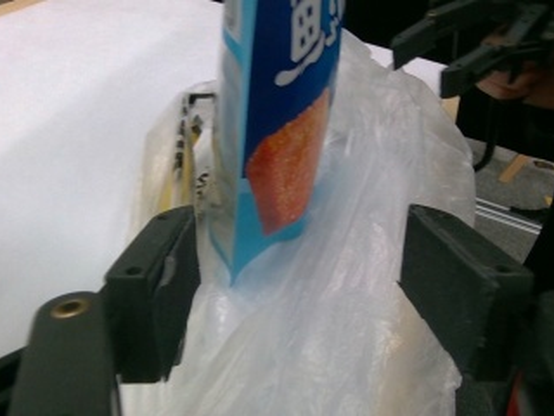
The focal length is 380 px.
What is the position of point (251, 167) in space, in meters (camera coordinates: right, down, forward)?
(-0.012, -0.019, 0.174)

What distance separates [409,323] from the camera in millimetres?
220

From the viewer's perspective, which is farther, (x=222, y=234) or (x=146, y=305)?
(x=222, y=234)

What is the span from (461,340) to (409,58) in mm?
265

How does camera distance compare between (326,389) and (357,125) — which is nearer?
(326,389)

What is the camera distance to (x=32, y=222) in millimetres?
240

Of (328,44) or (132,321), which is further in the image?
(328,44)

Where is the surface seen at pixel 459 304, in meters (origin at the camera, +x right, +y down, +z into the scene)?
(0.038, 0.020, 0.079)

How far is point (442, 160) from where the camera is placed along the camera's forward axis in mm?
291

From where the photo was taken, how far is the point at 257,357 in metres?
0.204

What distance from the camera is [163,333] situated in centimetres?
7.4

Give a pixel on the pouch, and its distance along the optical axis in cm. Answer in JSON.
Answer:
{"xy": [279, 111], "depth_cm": 16.2}

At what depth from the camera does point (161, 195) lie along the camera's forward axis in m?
0.216

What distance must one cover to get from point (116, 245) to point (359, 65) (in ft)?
0.786

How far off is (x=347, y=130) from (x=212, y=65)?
0.182 m

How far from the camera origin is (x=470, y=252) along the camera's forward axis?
0.259 ft

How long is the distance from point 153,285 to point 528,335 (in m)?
0.069

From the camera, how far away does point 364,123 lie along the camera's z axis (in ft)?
1.038
